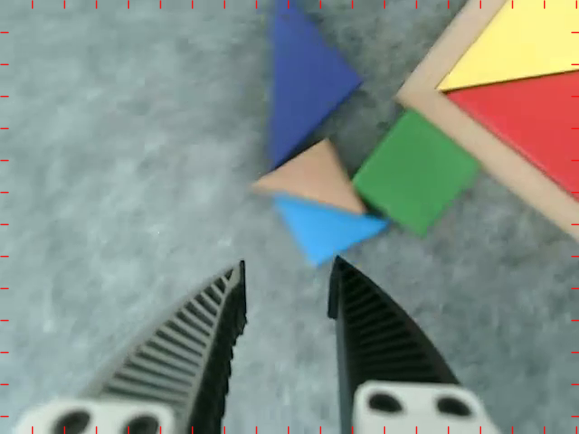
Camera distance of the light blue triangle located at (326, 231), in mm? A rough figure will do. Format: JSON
{"estimate_mm": 163}
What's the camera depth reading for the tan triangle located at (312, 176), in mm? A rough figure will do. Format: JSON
{"estimate_mm": 158}
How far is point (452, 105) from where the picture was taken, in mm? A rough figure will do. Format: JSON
{"estimate_mm": 149}
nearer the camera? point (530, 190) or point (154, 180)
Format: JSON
{"estimate": "point (530, 190)"}
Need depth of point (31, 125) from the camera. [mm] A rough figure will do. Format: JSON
{"estimate_mm": 180}
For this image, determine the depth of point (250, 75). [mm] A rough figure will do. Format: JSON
{"estimate_mm": 162}
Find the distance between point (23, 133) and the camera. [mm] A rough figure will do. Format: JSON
{"estimate_mm": 181}
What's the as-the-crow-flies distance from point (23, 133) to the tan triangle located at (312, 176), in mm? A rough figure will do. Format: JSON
{"estimate_mm": 129}
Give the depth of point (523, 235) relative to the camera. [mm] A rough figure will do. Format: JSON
{"estimate_mm": 158}
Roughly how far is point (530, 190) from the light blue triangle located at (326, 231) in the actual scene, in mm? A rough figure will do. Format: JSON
{"estimate_mm": 77}
